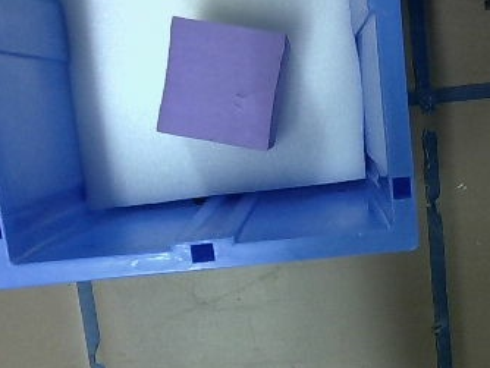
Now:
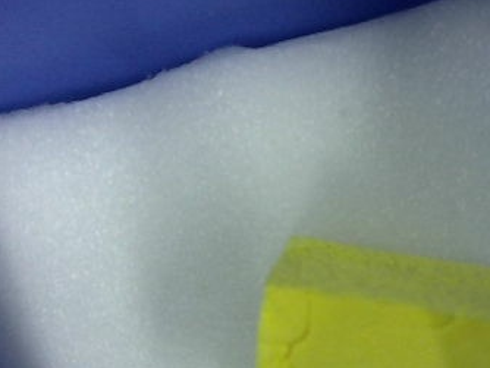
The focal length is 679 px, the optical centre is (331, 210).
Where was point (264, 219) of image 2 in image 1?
out of view
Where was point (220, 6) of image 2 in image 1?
out of view
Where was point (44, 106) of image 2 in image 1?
out of view
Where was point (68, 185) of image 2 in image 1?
out of view
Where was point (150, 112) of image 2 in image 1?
out of view
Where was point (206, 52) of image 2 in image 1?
out of view
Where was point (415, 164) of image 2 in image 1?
out of view
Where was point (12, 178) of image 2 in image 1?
out of view
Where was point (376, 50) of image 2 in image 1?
out of view
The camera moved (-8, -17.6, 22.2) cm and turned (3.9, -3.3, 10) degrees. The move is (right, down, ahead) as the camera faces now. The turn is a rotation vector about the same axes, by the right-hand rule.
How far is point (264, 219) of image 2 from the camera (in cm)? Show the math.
Match in image 1: out of view, so can't triangulate
Depth: about 17.7 cm
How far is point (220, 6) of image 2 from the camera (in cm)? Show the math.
Match in image 1: out of view, so can't triangulate
Depth: about 15.6 cm
